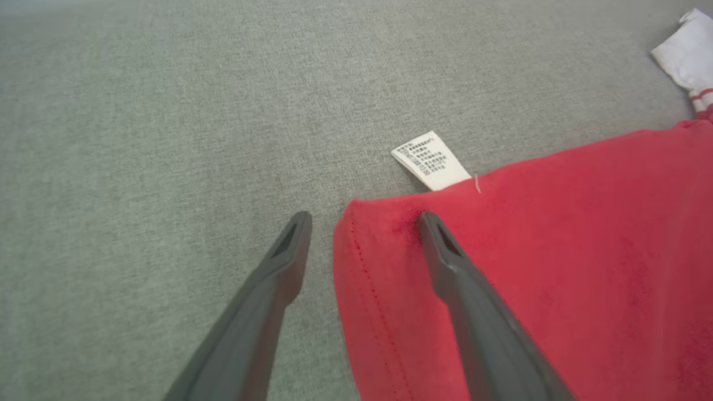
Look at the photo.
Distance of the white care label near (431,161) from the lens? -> 129 mm.
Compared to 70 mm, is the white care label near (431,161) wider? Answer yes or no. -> No.
